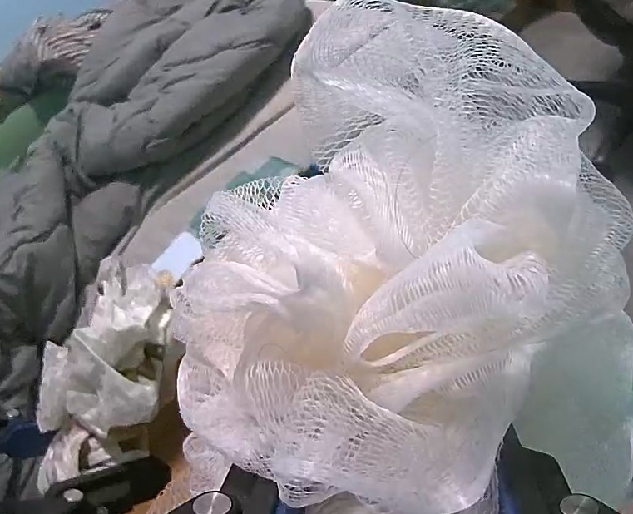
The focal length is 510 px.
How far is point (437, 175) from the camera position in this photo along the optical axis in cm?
10.8

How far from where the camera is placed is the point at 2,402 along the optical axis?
0.79 meters

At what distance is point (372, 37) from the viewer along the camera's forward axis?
0.418ft

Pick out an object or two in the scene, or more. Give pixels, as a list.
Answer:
- white mesh bath pouf (416, 259)

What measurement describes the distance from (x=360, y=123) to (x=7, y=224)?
1.03 meters

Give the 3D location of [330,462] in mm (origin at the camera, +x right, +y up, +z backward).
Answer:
(2, -36, -86)

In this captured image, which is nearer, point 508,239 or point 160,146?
point 508,239

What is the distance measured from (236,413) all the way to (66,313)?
0.96 metres

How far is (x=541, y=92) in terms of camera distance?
11.4 centimetres

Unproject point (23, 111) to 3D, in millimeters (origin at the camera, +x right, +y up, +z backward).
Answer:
(-929, 456, -1374)

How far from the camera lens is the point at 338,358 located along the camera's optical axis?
99 millimetres

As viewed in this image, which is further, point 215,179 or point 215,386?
point 215,179

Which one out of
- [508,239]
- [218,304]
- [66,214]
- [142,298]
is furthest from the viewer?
[66,214]

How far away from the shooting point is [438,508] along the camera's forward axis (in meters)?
0.08

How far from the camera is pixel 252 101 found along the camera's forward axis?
1.17 meters

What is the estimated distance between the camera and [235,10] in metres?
1.13

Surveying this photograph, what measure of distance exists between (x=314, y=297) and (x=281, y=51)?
3.774ft
